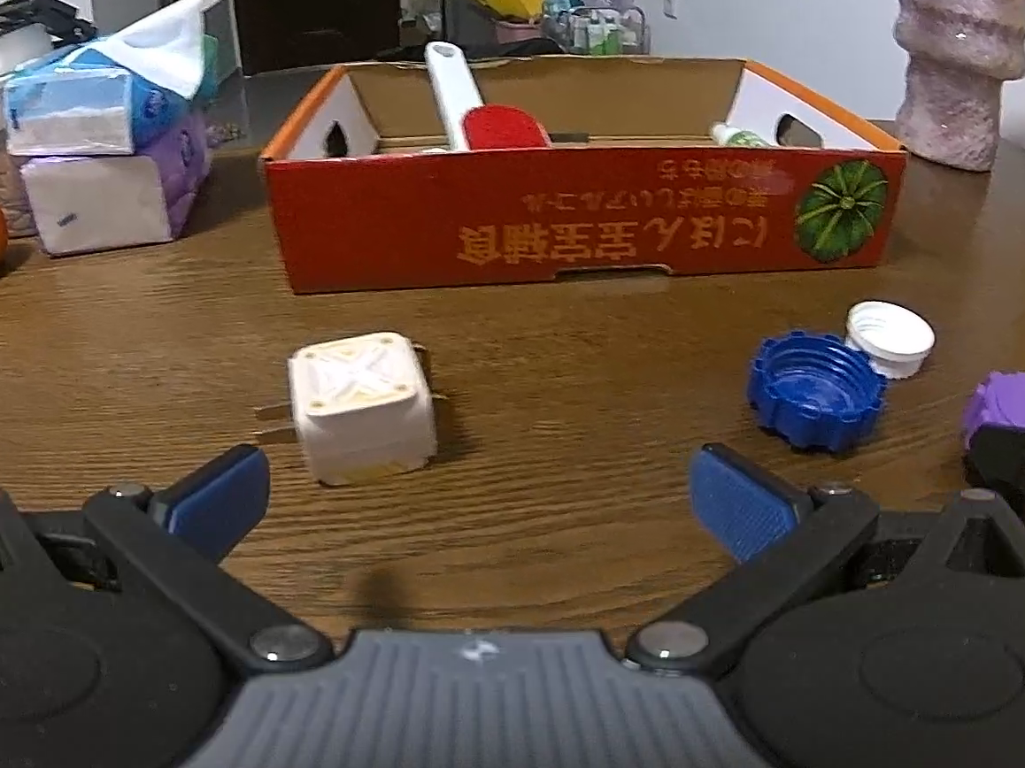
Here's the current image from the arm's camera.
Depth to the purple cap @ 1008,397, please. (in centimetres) Somewhere near 18.3 centimetres.
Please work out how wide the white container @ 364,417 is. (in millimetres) That'd be about 44 millimetres.
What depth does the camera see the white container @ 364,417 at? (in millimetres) Depth: 201 millimetres.
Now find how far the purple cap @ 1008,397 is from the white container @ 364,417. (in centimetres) It's about 22.9 centimetres.
